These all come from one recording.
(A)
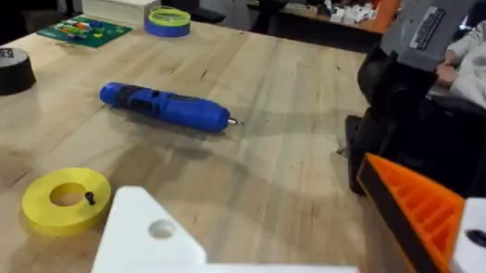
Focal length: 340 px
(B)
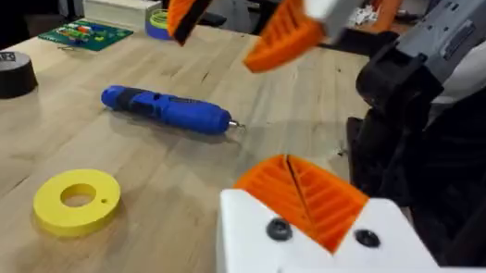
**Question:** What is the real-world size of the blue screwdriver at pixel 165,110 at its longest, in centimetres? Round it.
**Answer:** Approximately 22 cm

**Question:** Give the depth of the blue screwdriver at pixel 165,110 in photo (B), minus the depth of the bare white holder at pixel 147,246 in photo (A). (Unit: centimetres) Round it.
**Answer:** 37 cm

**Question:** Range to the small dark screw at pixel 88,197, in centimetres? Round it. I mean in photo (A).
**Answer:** Approximately 35 cm

